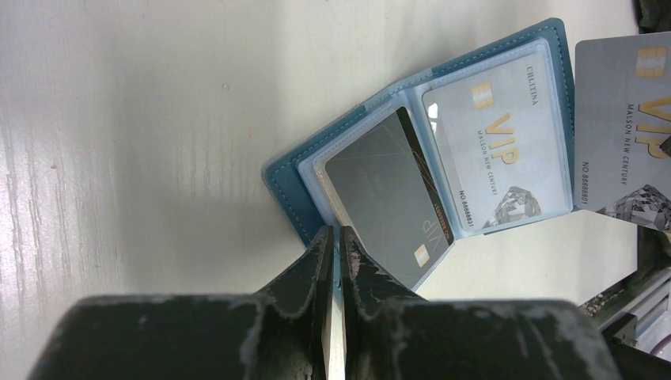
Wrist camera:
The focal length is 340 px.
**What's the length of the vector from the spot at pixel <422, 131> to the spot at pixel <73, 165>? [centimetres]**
Taking depth into account, the spot at pixel <422, 131> and the spot at pixel <73, 165> are 14.1 centimetres apart.

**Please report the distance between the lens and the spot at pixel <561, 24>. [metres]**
The spot at pixel <561, 24> has a depth from the camera of 0.146 metres.

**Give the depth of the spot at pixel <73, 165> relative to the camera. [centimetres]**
Measured from the camera, the spot at pixel <73, 165> is 10.2 centimetres away.

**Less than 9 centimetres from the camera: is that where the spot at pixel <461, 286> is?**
no

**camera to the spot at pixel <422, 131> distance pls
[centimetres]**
The z-distance from the camera to the spot at pixel <422, 131> is 17.1 centimetres.

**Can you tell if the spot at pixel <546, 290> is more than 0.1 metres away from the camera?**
yes

